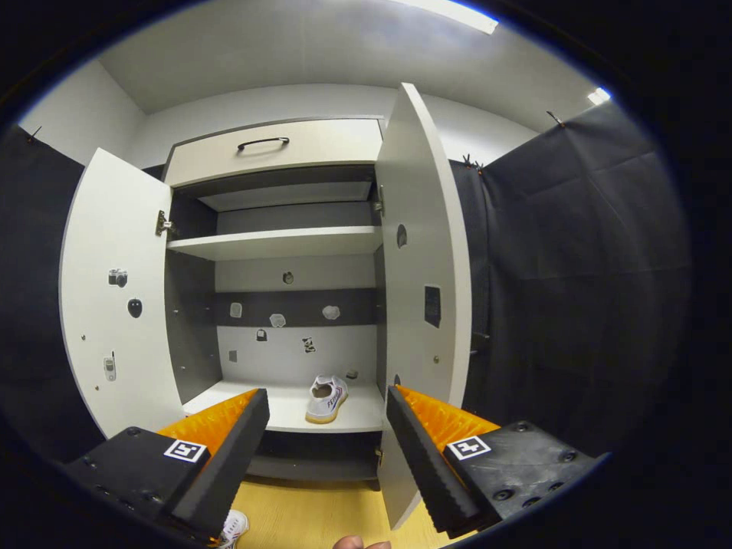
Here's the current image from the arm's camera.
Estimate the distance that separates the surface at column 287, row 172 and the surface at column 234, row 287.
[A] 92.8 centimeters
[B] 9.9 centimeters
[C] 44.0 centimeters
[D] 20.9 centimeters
[C] 44.0 centimeters
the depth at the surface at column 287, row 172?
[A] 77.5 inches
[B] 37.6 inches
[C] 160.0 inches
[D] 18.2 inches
[D] 18.2 inches
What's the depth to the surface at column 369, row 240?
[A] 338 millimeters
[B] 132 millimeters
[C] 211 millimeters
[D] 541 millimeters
[D] 541 millimeters
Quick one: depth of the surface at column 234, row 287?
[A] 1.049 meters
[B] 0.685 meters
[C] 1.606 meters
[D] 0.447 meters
[B] 0.685 meters
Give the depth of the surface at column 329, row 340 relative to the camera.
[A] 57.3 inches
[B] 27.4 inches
[B] 27.4 inches
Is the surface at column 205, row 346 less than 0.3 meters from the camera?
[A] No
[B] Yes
[A] No
